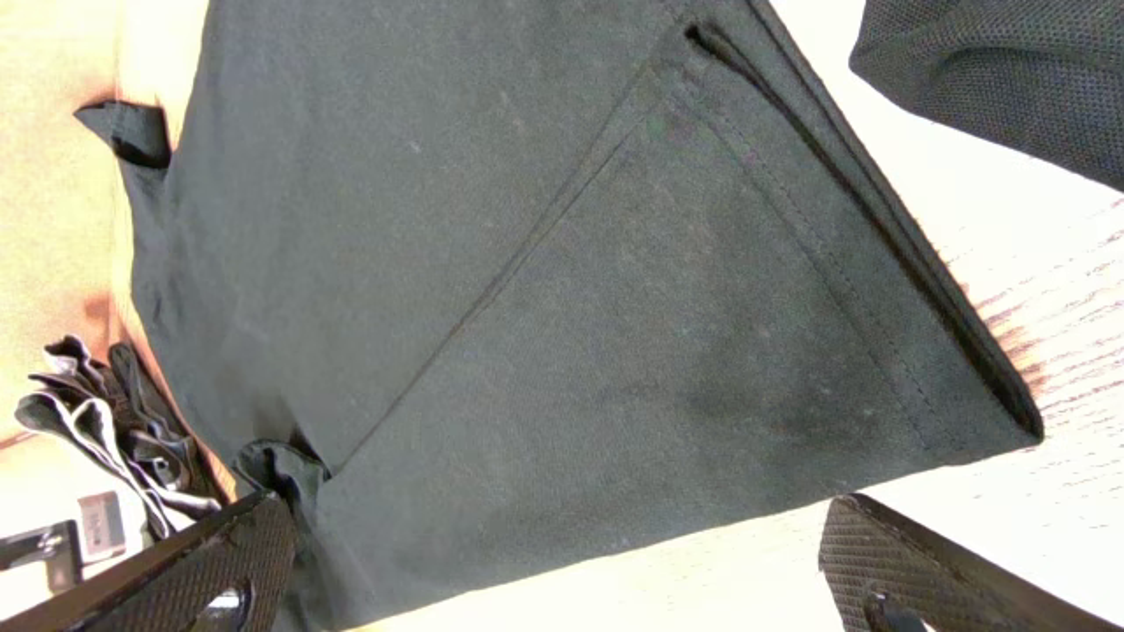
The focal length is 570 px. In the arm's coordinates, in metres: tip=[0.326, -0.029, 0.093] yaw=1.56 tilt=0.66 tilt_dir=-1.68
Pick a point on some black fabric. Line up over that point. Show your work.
Black fabric: at (1005, 69)
Where the gripper would land: (768, 334)
Offset right in the picture ≈ 0.041 m
Offset up in the picture ≈ 0.072 m
Picture right, in the arm's axes = (cos(yaw), sin(yaw)) = (cos(1.56), sin(1.56)) = (0.011, 1.000)
Picture up, in the arm's axes = (-sin(yaw), cos(yaw)) = (-1.000, 0.011)
Move = offset right × picture right + offset up × picture up = 0.041 × (0.011, 1.000) + 0.072 × (-1.000, 0.011) = (-0.072, 0.042) m
New position = tip + move = (0.326, -0.029) + (-0.072, 0.042) = (0.254, 0.013) m
Length of the move = √((-0.072)² + 0.042²) = 0.083 m
Already lined up (within 0.02 m)? 0.083 ≥ 0.02, so no
